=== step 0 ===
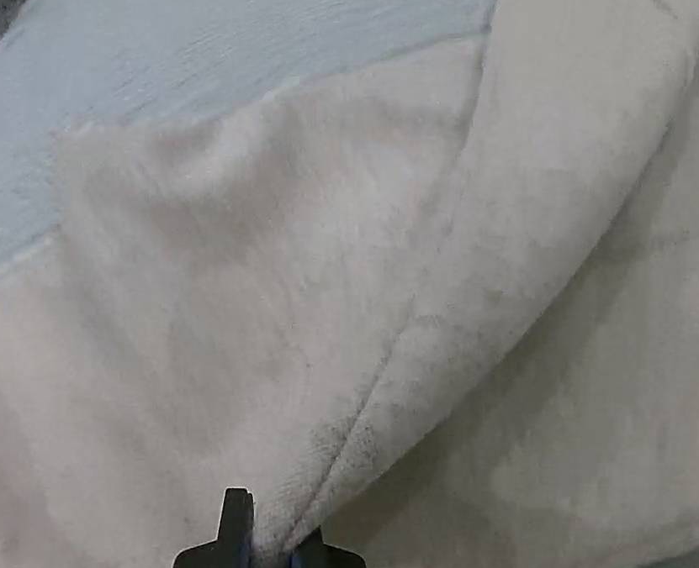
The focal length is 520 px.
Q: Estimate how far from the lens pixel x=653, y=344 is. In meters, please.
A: 0.136
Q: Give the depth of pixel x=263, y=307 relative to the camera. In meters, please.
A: 0.185
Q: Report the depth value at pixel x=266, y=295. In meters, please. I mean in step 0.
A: 0.187
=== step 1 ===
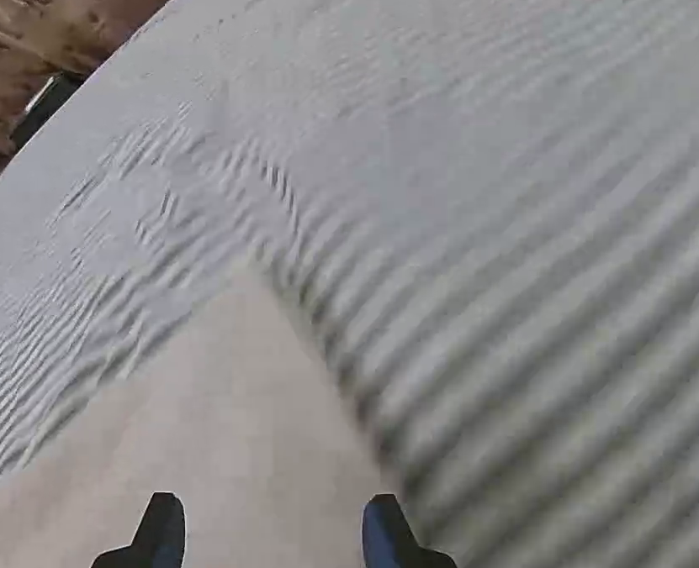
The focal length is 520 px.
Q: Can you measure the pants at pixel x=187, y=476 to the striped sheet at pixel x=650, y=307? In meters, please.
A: 0.162
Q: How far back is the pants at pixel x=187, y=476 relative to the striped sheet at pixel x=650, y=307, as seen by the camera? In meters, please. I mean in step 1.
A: 0.045
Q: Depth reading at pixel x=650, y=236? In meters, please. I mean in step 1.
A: 0.135
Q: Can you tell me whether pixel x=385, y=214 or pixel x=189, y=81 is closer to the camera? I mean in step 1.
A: pixel x=385, y=214
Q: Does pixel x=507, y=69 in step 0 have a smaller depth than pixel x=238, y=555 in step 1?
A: Nope
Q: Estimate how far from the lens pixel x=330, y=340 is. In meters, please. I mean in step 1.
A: 0.171
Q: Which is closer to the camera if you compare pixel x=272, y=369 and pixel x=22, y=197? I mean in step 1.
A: pixel x=272, y=369
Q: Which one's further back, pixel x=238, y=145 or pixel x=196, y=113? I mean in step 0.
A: pixel x=196, y=113
